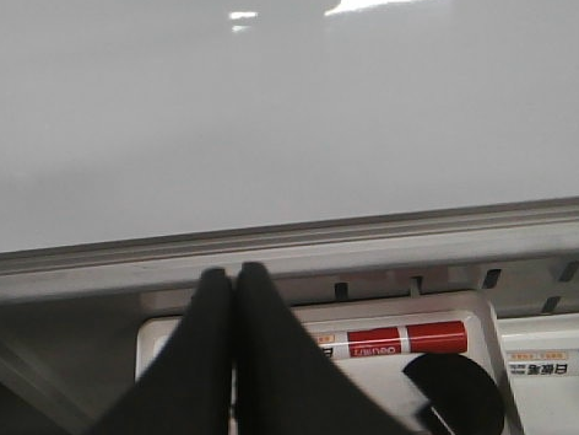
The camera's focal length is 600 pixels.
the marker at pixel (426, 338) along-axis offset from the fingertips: 17.6 centimetres.
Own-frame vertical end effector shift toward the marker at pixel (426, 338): Down.
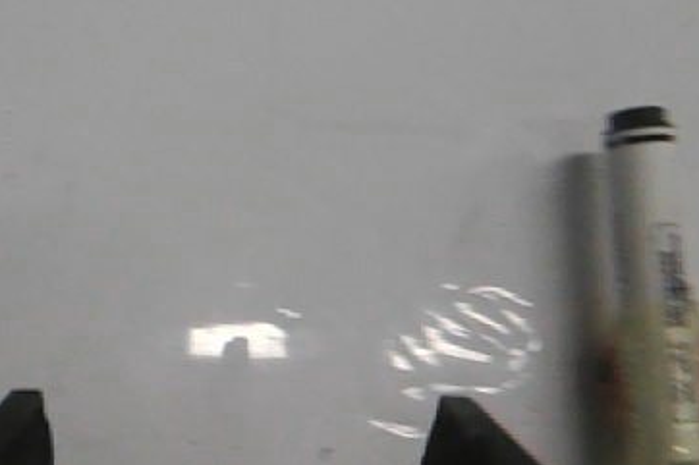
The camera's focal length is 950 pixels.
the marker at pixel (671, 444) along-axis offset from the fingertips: 8.0 centimetres.
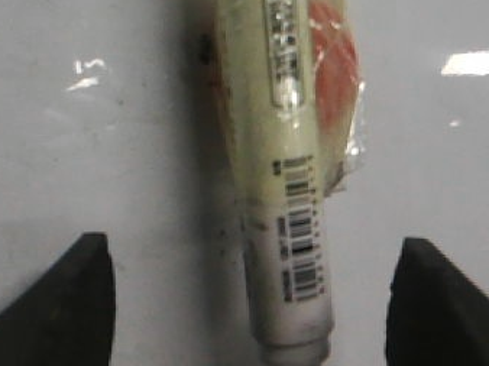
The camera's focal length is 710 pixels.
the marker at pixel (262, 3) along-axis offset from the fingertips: 1.7 centimetres.
